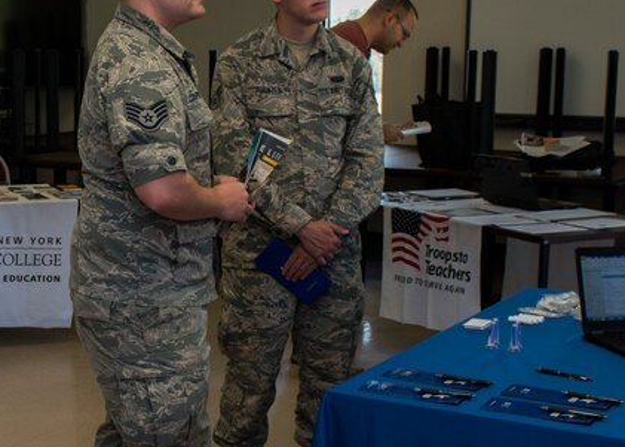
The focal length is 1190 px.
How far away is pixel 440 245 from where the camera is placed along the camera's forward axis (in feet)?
17.3

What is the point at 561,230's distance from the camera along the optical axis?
4830mm

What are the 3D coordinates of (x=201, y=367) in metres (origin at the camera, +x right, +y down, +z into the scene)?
(-0.25, 0.33, 2.72)

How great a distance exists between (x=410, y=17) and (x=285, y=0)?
3.50ft

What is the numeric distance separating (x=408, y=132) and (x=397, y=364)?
2807 millimetres

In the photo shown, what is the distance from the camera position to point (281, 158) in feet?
9.88

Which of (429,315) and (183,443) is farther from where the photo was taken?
(429,315)

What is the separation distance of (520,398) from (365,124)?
130 centimetres

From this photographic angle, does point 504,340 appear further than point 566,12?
No

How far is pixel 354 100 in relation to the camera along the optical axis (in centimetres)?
341

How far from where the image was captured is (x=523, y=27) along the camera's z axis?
7986 mm

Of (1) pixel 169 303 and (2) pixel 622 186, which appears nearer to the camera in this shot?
(1) pixel 169 303

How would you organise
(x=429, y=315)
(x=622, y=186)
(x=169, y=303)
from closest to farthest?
(x=169, y=303), (x=429, y=315), (x=622, y=186)

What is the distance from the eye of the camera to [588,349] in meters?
2.80

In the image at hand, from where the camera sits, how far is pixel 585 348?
2.81 m

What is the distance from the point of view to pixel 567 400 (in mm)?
2334

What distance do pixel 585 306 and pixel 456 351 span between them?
1.24 feet

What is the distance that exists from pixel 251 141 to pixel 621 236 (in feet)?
7.60

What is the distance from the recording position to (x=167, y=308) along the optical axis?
265 cm

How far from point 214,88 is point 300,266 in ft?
1.91

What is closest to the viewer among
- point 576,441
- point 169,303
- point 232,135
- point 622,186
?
point 576,441

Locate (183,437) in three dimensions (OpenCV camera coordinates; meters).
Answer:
(-0.29, 0.48, 2.69)

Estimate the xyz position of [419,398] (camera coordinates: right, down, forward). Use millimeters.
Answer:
(212, 348, 2341)
